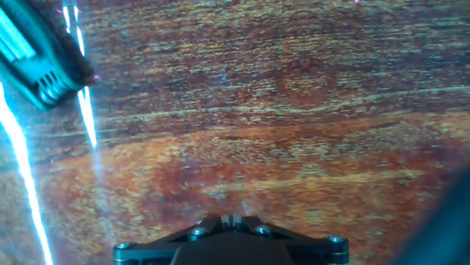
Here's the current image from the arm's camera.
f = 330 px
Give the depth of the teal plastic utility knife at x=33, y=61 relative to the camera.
0.25 m.
